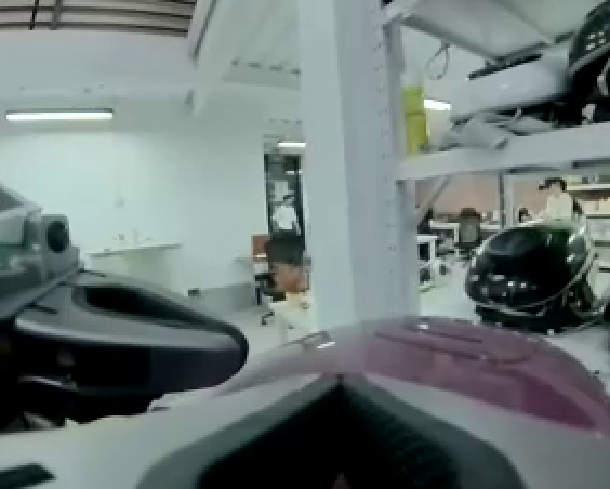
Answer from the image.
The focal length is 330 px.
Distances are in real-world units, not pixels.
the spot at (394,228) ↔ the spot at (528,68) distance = 1.6 feet
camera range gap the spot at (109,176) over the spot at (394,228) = 9.0 feet
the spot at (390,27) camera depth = 2.4 feet
